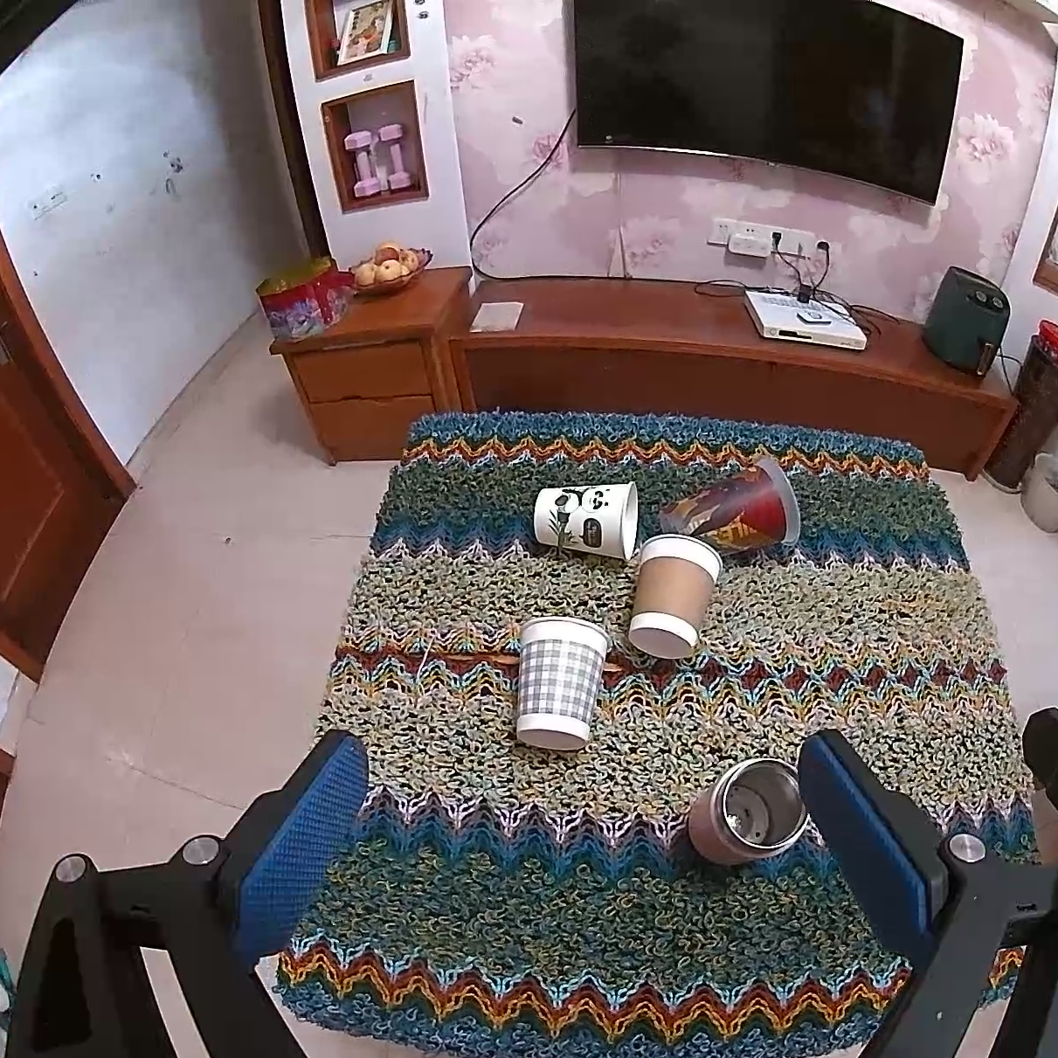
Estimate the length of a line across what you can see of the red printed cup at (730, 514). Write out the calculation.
True size: about 6.8 cm
Edge pixels: (715, 484), (749, 551)
Size in pixels = sqrt((749 - 715)^2 + (551 - 484)^2) = 75 px
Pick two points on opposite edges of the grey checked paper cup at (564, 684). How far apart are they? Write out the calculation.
True size: about 6.1 cm
Edge pixels: (517, 677), (600, 690)
Size in pixels = sqrt((600 - 517)^2 + (690 - 677)^2) = 84 px
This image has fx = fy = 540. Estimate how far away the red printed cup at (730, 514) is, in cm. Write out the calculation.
Distance from the camera = focal length * true size / size in pixels = 540 * 6.8 / 75 = 49.0 cm
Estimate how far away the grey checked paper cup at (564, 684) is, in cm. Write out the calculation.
Distance from the camera = focal length * true size / size in pixels = 540 * 6.1 / 84 = 39.2 cm
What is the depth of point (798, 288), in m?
1.412
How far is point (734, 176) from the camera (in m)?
1.157
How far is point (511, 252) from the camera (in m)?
1.440
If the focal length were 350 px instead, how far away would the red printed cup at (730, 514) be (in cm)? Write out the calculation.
Distance from the camera = focal length * true size / size in pixels = 350 * 6.8 / 75 = 31.7 cm
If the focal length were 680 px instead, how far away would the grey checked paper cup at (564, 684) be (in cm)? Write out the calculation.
Distance from the camera = focal length * true size / size in pixels = 680 * 6.1 / 84 = 49.4 cm
